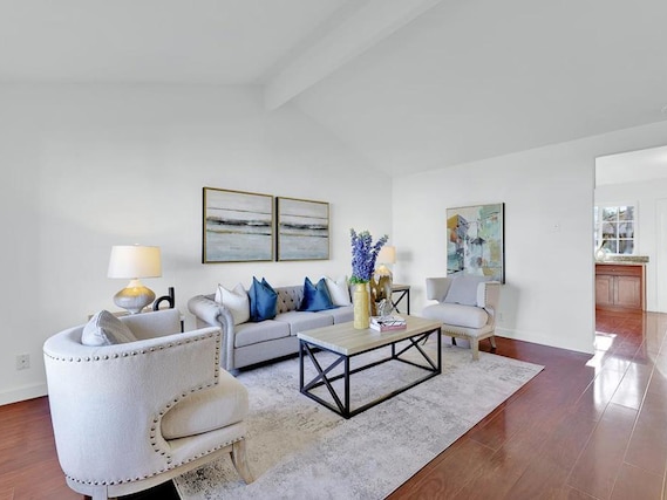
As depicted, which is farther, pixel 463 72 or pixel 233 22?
pixel 463 72

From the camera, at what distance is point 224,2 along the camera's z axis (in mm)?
2368

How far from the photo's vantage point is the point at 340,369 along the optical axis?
3.23m

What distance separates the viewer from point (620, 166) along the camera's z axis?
4.78 metres

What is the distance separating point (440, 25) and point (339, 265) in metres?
3.21

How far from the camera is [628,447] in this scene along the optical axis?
195 centimetres

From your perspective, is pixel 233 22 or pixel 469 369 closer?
pixel 233 22

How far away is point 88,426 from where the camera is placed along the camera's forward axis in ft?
4.64

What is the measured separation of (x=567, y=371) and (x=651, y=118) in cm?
268

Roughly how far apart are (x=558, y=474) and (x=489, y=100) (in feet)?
11.3

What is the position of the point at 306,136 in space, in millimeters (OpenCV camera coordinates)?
(-375, -1606, 4695)

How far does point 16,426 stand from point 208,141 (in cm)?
293

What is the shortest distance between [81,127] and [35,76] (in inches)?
17.2

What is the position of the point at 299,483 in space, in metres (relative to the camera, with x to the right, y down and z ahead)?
(-0.17, 1.21, 1.73)

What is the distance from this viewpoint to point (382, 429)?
2.21 m

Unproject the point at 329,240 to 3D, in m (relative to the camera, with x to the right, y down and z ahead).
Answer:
(-0.05, -0.14, 4.94)

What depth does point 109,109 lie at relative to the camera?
10.3 feet

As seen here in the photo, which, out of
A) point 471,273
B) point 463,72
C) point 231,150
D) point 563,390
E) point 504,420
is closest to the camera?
point 504,420

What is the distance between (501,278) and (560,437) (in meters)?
2.67

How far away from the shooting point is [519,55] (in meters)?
2.94

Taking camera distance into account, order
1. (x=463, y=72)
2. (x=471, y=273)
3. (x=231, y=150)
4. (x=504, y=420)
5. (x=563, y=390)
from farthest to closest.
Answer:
(x=471, y=273) > (x=231, y=150) > (x=463, y=72) > (x=563, y=390) > (x=504, y=420)

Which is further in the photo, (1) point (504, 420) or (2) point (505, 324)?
(2) point (505, 324)

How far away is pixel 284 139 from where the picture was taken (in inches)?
174
